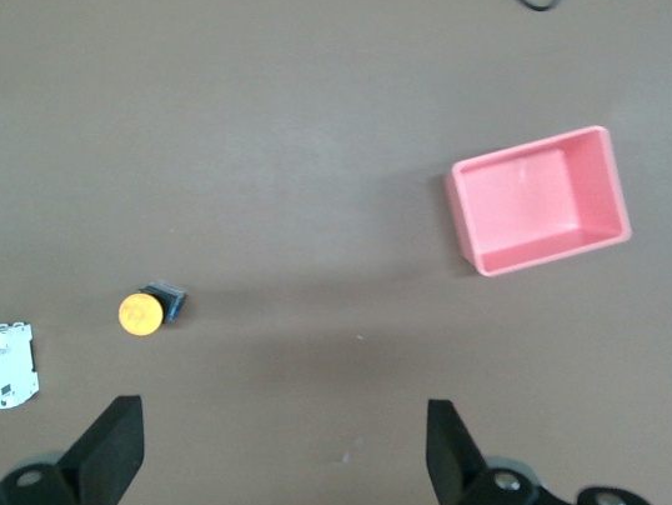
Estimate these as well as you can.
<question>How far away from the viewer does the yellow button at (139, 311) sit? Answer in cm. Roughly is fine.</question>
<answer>About 44 centimetres.</answer>
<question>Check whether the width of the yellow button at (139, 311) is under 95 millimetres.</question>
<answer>yep</answer>
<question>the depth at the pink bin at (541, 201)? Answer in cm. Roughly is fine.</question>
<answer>51 centimetres, roughly.</answer>
